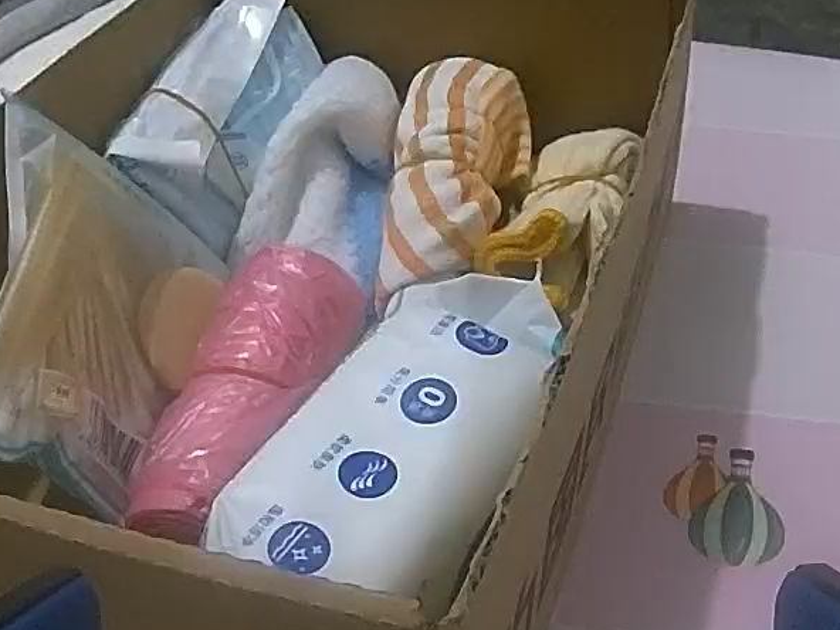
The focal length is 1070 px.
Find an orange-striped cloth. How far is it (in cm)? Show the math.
Position in the image: (466, 135)
Edges: (393, 175), (515, 189)
Size in the image = √((515 − 393)² + (189 − 175)²) = 123 px
Real size ≈ 4.8 cm
Distance = focal length × real size / size in the image = 1070 × 4.8 / 123 = 41.8 cm
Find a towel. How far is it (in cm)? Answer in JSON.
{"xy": [585, 175], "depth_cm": 40.0}
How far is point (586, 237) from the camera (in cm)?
37.5
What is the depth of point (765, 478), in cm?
32.7
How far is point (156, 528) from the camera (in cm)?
29.4
